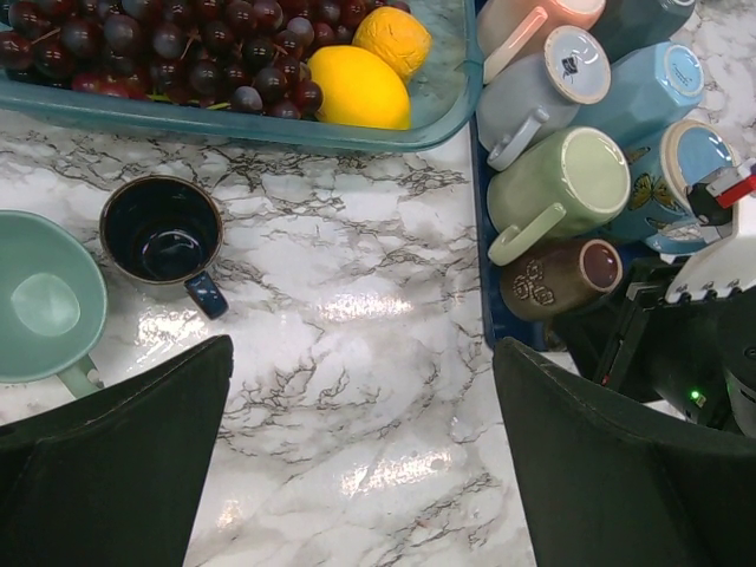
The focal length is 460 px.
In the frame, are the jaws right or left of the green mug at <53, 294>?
right

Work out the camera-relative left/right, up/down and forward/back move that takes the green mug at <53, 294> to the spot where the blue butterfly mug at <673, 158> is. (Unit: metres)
0.444 to the right, then 0.106 up, then 0.060 forward

